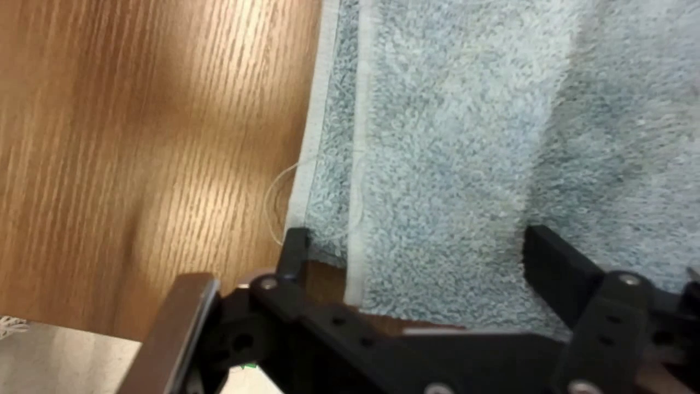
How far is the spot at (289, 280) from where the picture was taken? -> Around 0.117 meters.
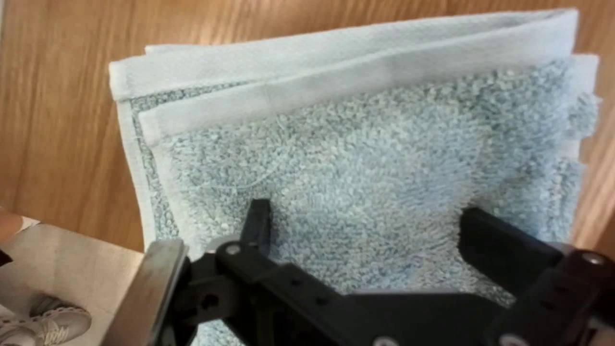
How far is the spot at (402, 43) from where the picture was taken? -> Around 0.137 meters.
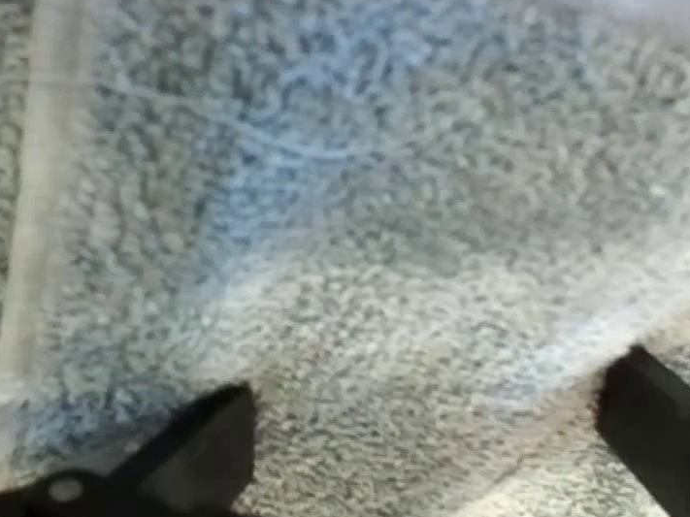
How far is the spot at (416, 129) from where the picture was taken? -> Around 0.114 meters.
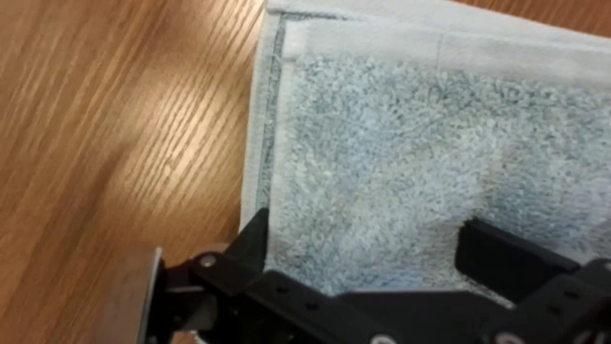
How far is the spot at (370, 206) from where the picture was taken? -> Around 0.148 meters.
